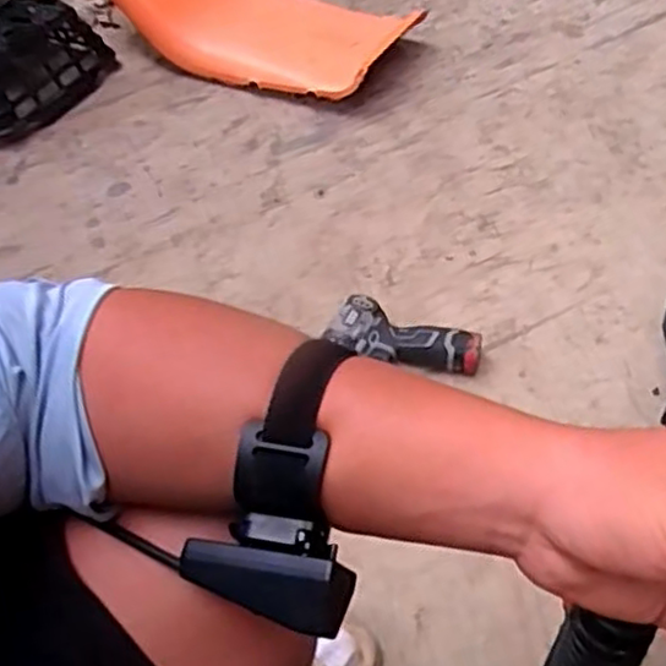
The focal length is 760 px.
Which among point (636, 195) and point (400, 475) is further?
point (636, 195)

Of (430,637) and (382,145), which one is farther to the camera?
(382,145)

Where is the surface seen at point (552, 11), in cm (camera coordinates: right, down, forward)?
(49.5, -72.5, 164.3)

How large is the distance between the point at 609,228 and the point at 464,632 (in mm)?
699

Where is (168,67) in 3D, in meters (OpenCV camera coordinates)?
(-0.325, -0.535, 1.574)

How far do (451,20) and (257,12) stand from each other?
0.43 m

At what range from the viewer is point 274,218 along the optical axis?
1.29m

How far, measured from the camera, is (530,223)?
48.27 inches

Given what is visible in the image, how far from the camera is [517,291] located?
1134 mm

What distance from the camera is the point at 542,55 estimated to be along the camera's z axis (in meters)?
1.54

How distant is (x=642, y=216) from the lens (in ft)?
3.98

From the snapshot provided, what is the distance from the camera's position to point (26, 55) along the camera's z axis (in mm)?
1492

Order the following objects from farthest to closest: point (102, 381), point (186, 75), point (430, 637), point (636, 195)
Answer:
point (186, 75)
point (636, 195)
point (430, 637)
point (102, 381)

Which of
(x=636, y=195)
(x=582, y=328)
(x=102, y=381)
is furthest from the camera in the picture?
(x=636, y=195)

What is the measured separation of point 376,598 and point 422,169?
0.76 m

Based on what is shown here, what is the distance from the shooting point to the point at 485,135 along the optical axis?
4.546 ft

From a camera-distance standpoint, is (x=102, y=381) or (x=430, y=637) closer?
(x=102, y=381)

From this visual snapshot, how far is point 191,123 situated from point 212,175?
0.534 ft

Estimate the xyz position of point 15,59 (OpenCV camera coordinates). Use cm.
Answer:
(-57.7, -50.6, 148.1)

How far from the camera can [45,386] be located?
13.51 inches

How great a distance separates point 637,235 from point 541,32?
651 millimetres

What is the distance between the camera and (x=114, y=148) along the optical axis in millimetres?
1401

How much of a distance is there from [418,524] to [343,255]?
92.8cm
